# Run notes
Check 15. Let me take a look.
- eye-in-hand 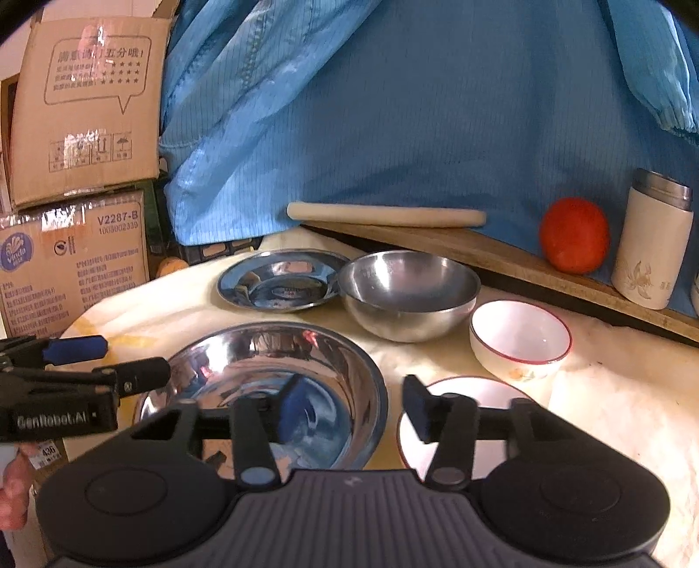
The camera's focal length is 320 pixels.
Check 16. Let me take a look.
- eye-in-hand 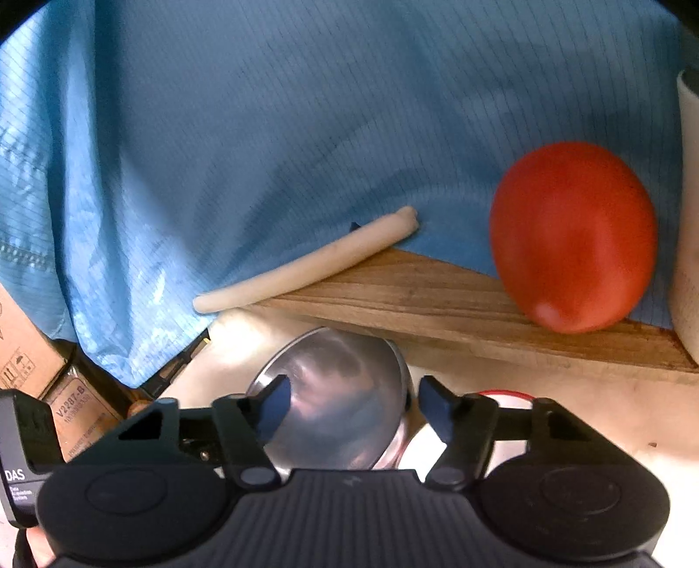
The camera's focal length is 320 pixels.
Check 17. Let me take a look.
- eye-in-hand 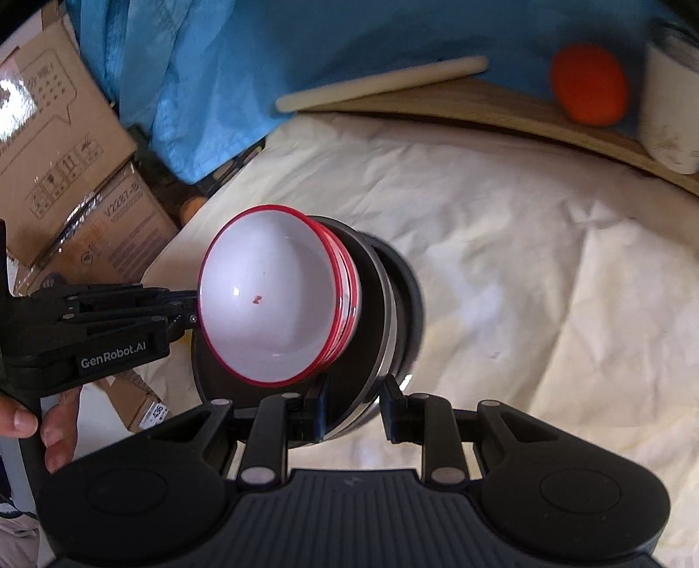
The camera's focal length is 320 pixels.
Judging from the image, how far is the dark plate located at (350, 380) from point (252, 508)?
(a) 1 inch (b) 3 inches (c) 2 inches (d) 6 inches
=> b
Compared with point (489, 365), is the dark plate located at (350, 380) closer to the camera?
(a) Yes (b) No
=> a
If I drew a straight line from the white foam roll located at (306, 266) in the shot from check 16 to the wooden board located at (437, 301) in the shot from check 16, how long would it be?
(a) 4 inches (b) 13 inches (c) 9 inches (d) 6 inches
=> a
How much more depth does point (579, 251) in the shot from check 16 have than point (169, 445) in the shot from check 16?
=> 1 inch
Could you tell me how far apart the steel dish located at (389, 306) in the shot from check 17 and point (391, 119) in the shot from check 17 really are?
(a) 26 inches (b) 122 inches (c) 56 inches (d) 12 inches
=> d
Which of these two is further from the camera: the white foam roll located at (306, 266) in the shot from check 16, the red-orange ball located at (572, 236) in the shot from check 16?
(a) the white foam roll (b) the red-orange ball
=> a
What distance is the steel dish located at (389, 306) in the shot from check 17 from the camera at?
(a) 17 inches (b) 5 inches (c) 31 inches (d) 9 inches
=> b
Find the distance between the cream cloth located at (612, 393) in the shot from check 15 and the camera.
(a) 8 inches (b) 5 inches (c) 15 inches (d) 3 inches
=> a
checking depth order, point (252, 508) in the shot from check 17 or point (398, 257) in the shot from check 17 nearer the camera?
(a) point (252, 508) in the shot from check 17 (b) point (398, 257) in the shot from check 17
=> a
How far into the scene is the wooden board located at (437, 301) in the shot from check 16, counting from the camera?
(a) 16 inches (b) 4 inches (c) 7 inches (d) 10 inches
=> c
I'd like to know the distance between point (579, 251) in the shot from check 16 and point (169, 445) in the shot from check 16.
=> 5 inches
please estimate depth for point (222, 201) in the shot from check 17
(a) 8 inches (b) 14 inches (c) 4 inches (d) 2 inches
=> b
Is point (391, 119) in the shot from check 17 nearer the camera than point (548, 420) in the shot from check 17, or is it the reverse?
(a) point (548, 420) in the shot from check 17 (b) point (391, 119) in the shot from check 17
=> a
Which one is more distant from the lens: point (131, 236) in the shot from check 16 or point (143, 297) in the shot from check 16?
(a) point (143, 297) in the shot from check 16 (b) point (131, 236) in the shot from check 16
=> a
